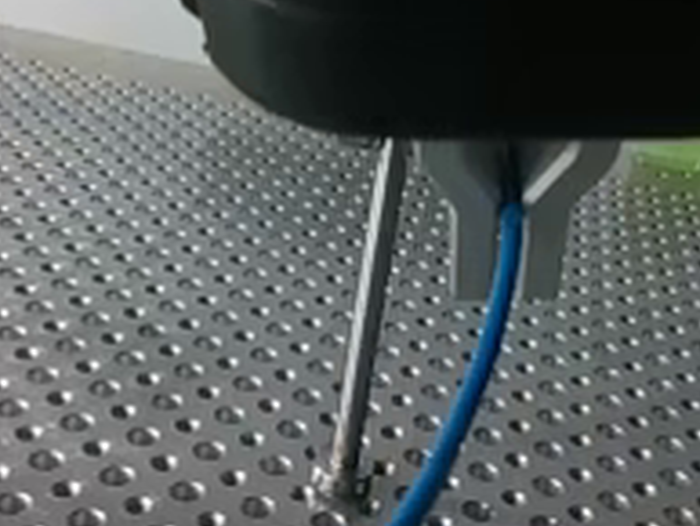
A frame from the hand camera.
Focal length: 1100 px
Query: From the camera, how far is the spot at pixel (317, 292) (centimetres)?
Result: 43.1 centimetres
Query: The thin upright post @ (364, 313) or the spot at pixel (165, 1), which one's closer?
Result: the thin upright post @ (364, 313)
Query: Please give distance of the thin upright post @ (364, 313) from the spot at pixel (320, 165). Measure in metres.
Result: 0.279 metres
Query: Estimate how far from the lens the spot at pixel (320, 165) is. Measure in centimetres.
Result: 56.6 centimetres
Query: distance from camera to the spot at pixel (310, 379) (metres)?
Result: 0.371 metres
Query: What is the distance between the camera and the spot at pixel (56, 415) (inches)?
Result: 13.1 inches
